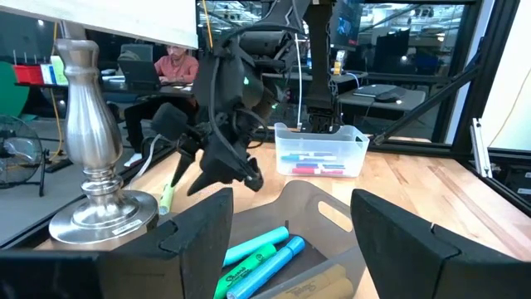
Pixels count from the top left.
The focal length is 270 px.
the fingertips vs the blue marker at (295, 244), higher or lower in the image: Higher.
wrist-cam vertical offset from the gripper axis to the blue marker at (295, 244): Down 0.171 metres.
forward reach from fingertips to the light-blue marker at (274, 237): 0.193 metres.
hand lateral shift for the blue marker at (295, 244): Right 0.025 metres.
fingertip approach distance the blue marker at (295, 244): 0.183 metres.
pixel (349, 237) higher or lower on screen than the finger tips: Lower.
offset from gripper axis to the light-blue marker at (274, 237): Left 0.002 metres / down 0.167 metres.
